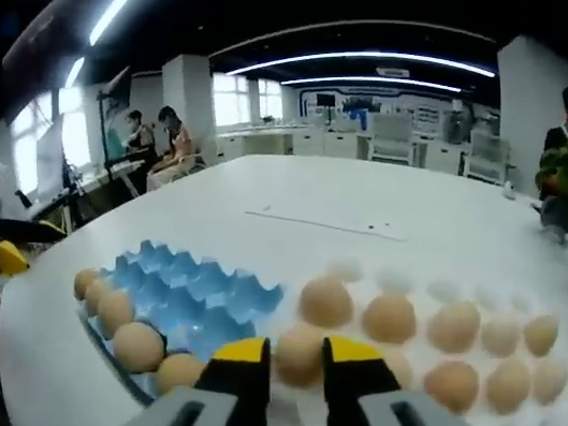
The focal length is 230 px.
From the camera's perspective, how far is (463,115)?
4.633 metres

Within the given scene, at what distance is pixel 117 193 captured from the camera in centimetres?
163.8

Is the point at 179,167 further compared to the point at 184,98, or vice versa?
the point at 184,98

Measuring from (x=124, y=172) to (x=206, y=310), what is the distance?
2058 millimetres

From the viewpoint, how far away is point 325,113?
5377 mm

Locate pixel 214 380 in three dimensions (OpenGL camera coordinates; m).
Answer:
(-0.025, -0.056, -0.058)

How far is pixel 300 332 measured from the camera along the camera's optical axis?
0.129 meters

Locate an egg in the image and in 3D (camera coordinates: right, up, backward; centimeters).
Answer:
(301, 354), at (0.9, -8.3, -11.3)

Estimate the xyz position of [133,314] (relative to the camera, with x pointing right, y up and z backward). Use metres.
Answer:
(-0.129, -0.081, -0.144)

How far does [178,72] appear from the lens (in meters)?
3.238

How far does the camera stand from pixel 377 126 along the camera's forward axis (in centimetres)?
209.1

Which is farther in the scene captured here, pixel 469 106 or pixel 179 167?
pixel 469 106

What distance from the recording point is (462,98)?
4463 mm

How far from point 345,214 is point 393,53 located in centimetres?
491.8

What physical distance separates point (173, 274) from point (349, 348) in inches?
8.11

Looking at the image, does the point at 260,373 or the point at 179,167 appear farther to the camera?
the point at 179,167

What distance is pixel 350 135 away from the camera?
7.526ft

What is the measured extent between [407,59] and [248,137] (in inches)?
176.36
